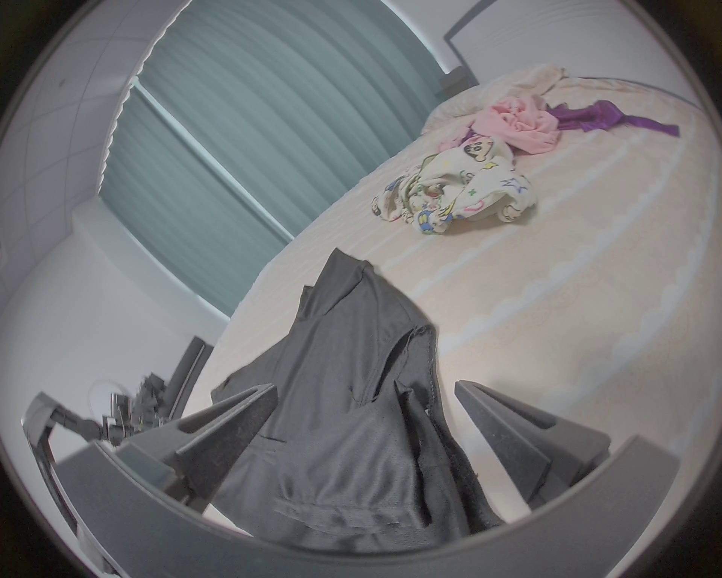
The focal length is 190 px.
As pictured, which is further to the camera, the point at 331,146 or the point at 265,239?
the point at 265,239

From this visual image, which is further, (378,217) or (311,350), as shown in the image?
(378,217)

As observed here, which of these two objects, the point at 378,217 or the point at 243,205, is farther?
the point at 243,205

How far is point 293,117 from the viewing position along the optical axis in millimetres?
1086

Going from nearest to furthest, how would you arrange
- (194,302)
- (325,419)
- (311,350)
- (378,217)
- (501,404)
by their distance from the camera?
(501,404) < (325,419) < (311,350) < (378,217) < (194,302)

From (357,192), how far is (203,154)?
151.5 centimetres

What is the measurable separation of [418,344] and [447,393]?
50mm

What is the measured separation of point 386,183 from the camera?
0.614m

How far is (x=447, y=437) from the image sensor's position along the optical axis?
0.099 meters

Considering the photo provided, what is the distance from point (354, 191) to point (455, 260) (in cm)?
88.5

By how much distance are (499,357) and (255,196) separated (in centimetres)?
187.4

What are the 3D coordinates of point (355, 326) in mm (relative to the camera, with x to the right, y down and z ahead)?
(-7, 45, 235)

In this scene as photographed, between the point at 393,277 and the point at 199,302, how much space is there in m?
2.867

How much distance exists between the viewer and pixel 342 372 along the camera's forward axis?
201mm

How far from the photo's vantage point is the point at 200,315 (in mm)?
2064

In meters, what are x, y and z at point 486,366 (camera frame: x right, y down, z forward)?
(0.089, 0.055, 0.119)

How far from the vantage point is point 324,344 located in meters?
0.255

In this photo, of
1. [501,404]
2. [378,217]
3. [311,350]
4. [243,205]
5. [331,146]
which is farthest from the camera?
[243,205]

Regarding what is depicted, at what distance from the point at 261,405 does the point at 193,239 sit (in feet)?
7.949

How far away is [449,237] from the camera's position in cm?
23.1

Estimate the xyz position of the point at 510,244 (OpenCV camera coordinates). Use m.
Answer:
(0.149, -0.045, 0.161)

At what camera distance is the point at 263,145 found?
1197 mm

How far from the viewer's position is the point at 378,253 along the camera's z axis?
0.326m
